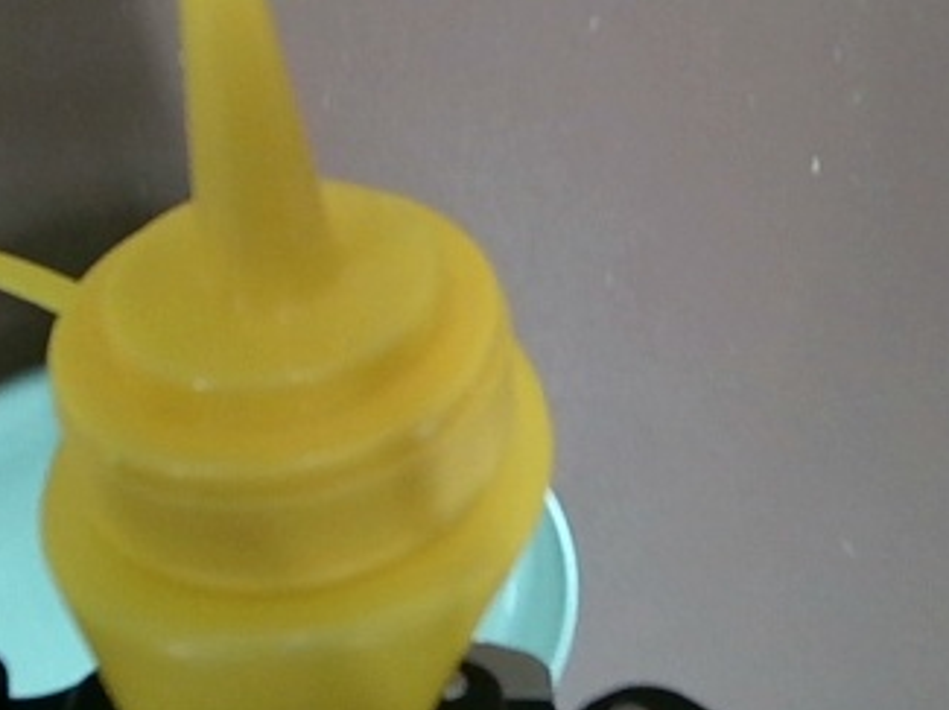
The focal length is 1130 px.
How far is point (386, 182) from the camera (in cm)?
26.9
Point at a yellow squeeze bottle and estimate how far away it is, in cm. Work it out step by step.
Position in the image: (305, 463)
Edge pixels: (48, 553), (472, 242)
Apparent span = √((472 − 48)² + (553 − 242)²) = 526 px
Real span ≈ 4.8 cm
Distance = focal length × real span ÷ apparent span = 1130 × 4.8 ÷ 526 = 10.3 cm
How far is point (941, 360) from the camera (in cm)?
34.2
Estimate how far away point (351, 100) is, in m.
0.257
